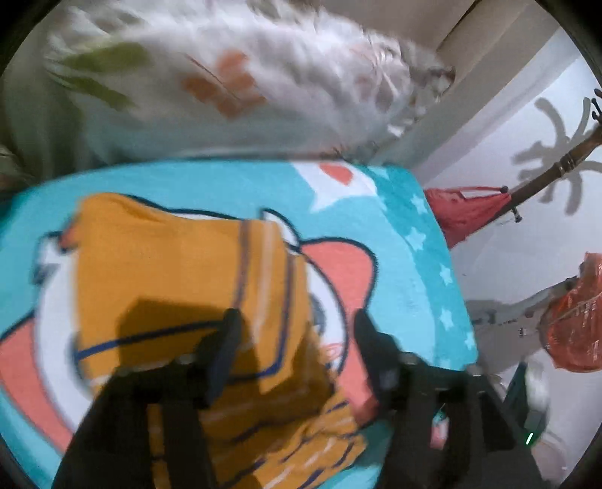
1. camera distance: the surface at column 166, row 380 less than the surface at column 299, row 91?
yep
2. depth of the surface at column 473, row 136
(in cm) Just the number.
56.8
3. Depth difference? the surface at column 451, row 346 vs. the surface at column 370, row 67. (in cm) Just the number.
10.7
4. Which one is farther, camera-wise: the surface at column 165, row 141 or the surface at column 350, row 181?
surface at column 350, row 181
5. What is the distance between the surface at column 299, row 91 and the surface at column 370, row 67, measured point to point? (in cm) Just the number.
10.0
